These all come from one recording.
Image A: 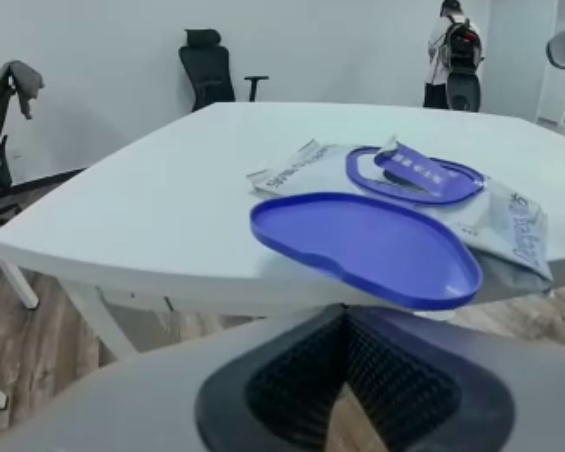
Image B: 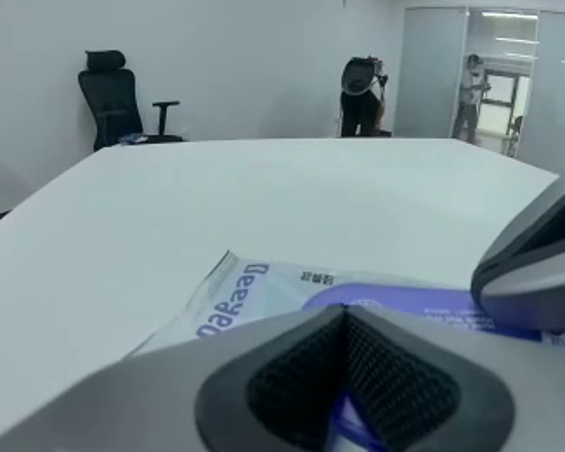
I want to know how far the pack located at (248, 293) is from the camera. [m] 0.14 m
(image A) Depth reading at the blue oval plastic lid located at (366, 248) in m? 0.12 m
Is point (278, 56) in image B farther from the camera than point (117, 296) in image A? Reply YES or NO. YES
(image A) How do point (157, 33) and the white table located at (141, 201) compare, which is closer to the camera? the white table located at (141, 201)
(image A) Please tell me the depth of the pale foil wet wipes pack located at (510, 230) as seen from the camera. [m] 0.12 m
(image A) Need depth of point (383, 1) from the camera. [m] 2.21 m
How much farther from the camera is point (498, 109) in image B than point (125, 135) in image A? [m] 0.64 m
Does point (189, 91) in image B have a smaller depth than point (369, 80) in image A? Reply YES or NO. YES
